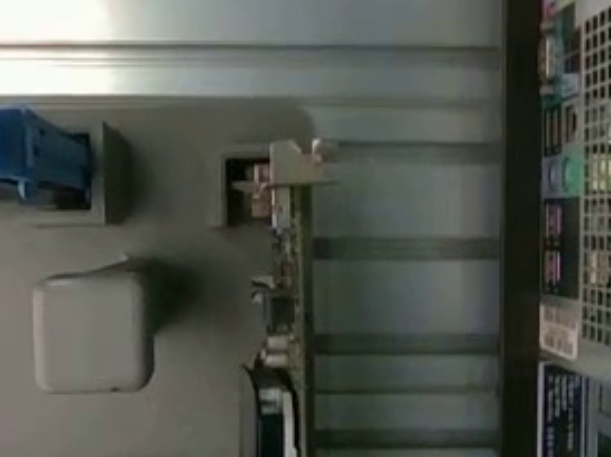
spatial distance the surface at x=12, y=371 to the surface at x=366, y=440: 14.9 cm
spatial distance the surface at x=449, y=16 to the surface at x=511, y=210: 8.4 cm
spatial distance the surface at x=94, y=371 to the surface at x=540, y=12: 23.2 cm
the surface at x=511, y=210 depth estimate: 35.3 cm
depth of the surface at x=12, y=371: 35.0 cm
nearer to lens (the surface at x=366, y=440 / the surface at x=94, y=371): The surface at x=94, y=371
